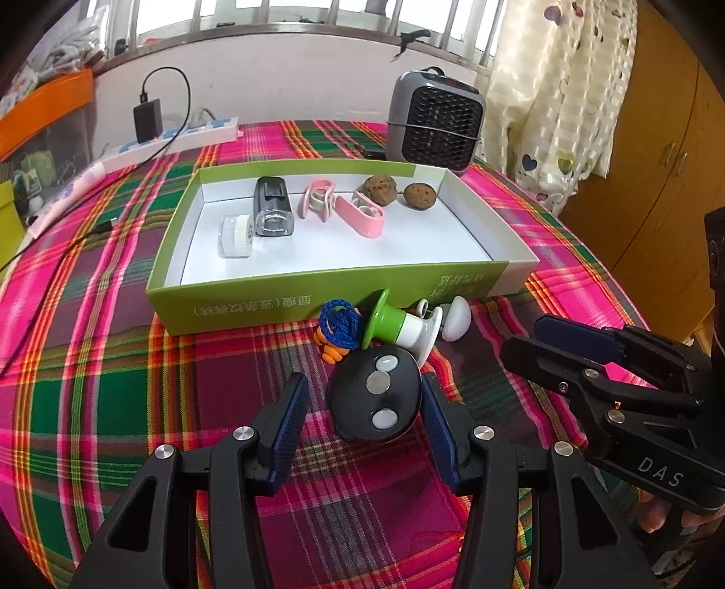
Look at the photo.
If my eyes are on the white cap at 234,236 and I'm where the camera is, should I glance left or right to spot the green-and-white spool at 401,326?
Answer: Right
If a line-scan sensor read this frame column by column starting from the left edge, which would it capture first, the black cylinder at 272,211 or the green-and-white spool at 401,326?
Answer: The black cylinder
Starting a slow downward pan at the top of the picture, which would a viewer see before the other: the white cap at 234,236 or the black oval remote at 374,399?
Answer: The white cap
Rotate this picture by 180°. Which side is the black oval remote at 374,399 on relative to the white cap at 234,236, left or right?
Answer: Left
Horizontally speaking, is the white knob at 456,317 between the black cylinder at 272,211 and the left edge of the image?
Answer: No
